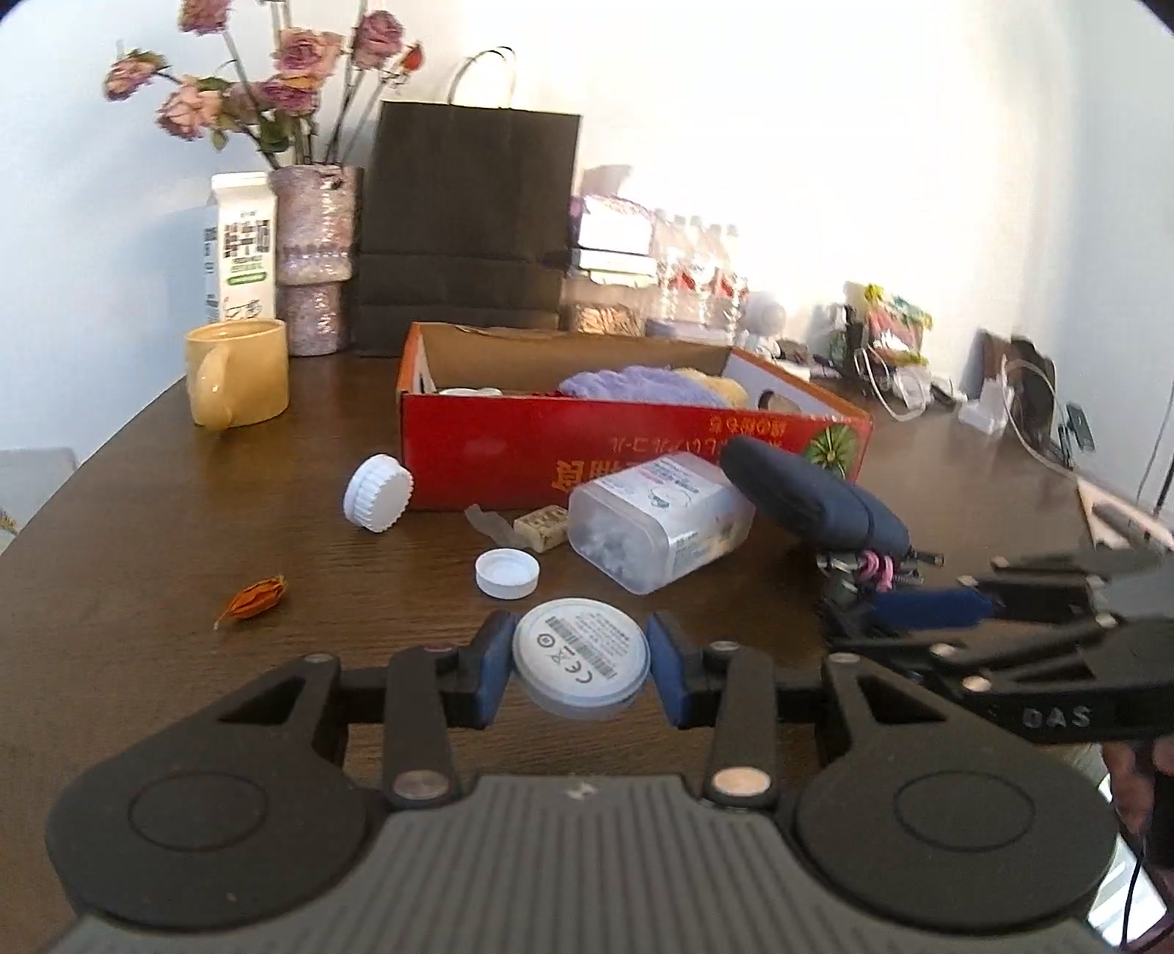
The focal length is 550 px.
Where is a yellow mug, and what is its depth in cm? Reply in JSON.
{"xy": [238, 362], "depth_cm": 36.7}
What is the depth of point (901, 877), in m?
0.04
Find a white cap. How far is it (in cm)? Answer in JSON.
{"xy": [376, 494], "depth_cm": 26.3}
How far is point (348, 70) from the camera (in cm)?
42.9
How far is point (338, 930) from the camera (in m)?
0.03
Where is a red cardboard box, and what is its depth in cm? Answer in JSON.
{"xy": [515, 452], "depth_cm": 30.4}
